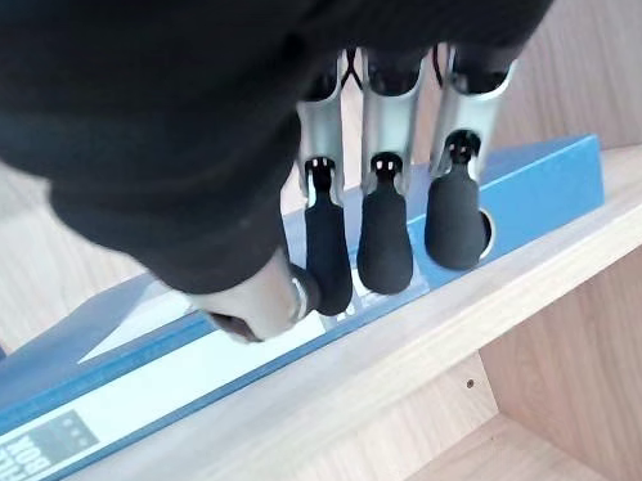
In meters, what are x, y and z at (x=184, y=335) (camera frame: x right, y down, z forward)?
(-0.053, 0.037, 0.152)

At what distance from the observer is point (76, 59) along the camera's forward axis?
0.043m

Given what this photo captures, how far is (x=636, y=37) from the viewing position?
26.4 cm

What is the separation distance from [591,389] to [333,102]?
36.2cm

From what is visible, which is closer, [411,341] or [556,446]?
[411,341]

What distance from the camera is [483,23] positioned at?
0.063 metres

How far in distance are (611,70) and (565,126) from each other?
0.154ft

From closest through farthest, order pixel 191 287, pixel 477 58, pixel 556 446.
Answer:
pixel 191 287, pixel 477 58, pixel 556 446

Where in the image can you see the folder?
(164, 367)

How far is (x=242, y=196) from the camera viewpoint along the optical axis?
0.061 meters

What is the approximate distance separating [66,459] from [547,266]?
19.9 cm

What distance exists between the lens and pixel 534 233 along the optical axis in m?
0.190

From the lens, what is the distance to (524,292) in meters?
0.161

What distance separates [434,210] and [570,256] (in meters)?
0.081

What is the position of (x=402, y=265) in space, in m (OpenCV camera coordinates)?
(0.026, 0.008, 0.133)

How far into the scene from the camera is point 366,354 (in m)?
0.149

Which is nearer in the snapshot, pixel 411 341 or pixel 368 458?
pixel 411 341

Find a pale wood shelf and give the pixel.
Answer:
[445,331]

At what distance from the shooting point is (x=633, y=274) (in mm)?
293
